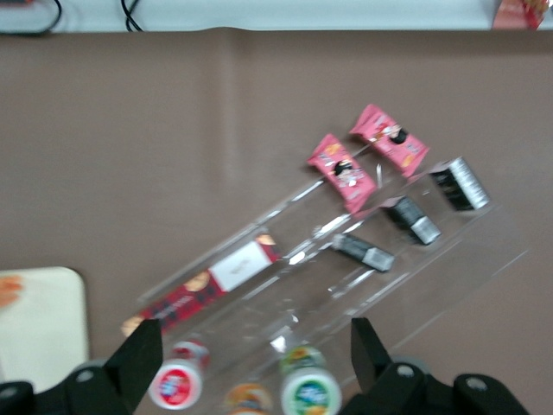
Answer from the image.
Q1. Depth of the spot at column 518, row 286 from the viewer in mm?
A1. Approximately 598 millimetres.

Q2. How much distance separates the camera from the spot at column 184, row 56 in mm?
A2. Approximately 577 millimetres.

Q3. What's the distance from my viewpoint to the spot at column 247, row 126 in mm?
A3. Approximately 579 millimetres.

Q4. Tell me the distance from the viewpoint to the spot at column 232, row 45. [mm]
A4. Approximately 582 millimetres.

Q5. Where along the depth axis is the spot at column 300, row 73, counting from the camera in mm?
A5. Approximately 587 millimetres.

Q6. Give me the range from the camera to the spot at column 35, row 190. [mm]
A6. Approximately 558 millimetres.

Q7. Camera distance of the spot at column 296, row 212 in mm?
A7. Approximately 580 millimetres.

